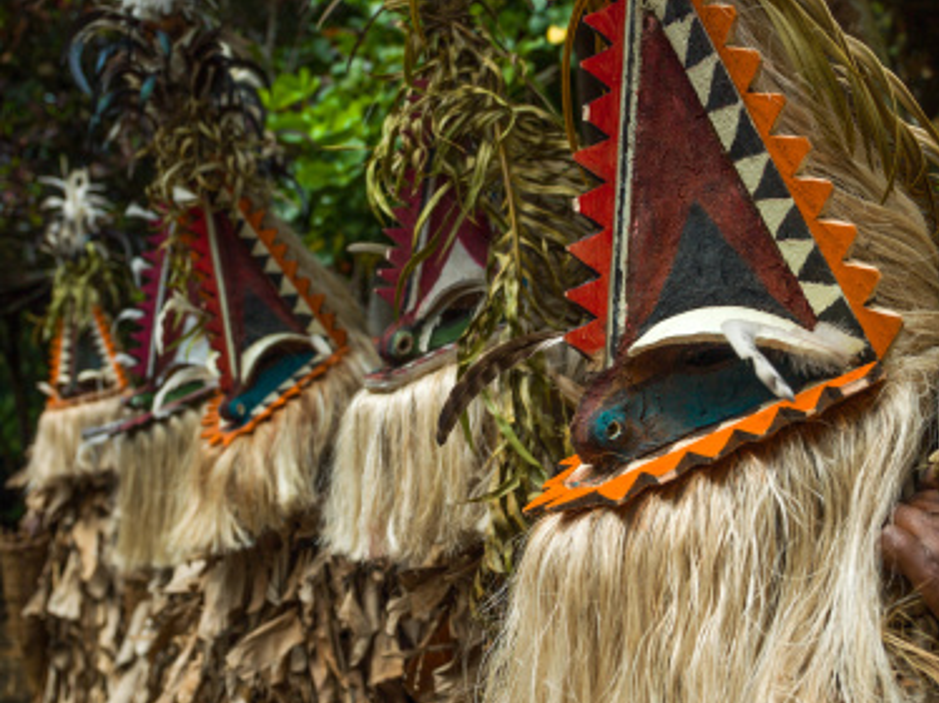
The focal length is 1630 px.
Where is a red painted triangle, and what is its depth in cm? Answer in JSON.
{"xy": [696, 197], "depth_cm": 120.7}
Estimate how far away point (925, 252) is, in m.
1.21
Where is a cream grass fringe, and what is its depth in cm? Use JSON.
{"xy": [721, 593], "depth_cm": 112.4}
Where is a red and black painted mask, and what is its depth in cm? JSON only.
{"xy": [699, 249], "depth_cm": 120.3}
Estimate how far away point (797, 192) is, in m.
1.15
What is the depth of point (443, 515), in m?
1.65
